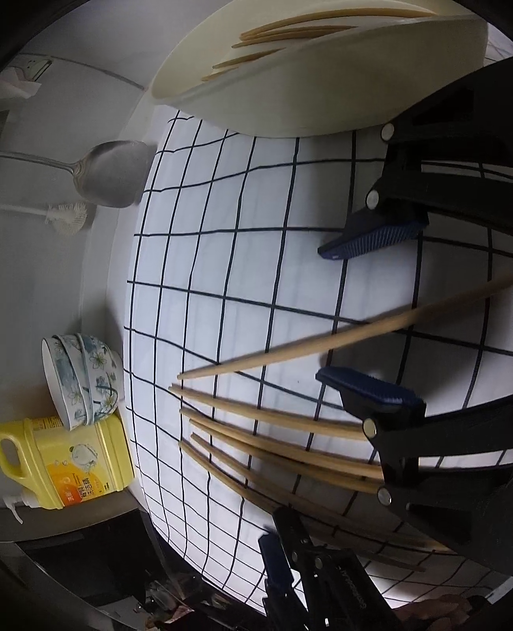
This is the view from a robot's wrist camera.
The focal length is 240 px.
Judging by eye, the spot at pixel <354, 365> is one hundred seventeen millimetres from the camera.
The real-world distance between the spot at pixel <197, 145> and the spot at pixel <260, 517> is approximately three hundred forty millimetres.
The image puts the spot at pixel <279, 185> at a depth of one hundred forty-two millimetres.
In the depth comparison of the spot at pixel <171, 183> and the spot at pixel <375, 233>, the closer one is the spot at pixel <375, 233>.
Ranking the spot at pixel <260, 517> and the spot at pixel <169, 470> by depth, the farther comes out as the spot at pixel <169, 470>.
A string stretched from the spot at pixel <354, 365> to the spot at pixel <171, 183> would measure two hundred twenty-one millimetres.
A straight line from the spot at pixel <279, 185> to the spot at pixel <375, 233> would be ninety-two millimetres long.
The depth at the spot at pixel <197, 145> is one hundred eighty-seven millimetres.
